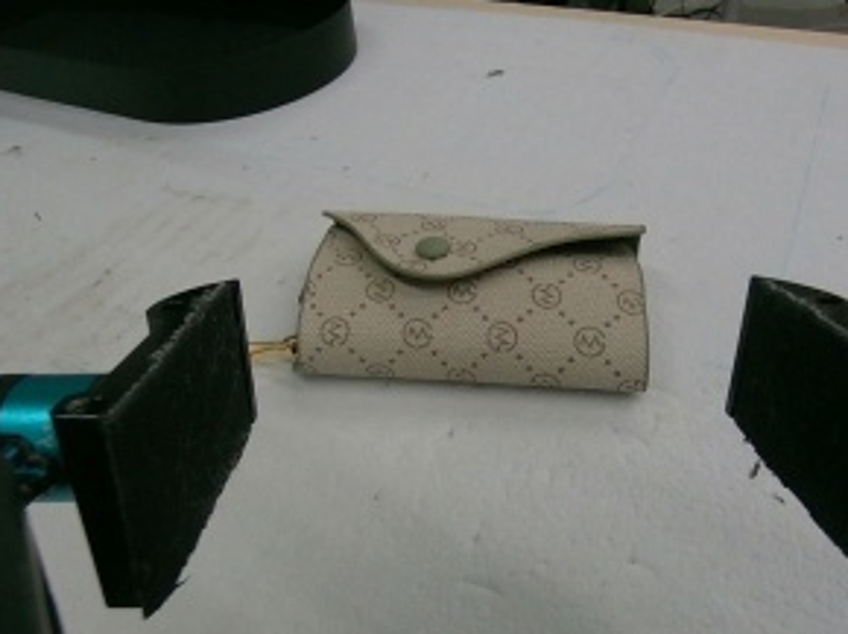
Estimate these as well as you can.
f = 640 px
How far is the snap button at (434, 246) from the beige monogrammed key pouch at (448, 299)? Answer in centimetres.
1.7cm
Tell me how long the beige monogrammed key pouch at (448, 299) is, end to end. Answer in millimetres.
98mm
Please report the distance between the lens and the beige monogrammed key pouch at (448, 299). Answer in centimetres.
18.3cm
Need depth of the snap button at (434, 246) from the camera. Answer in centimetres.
18.9cm
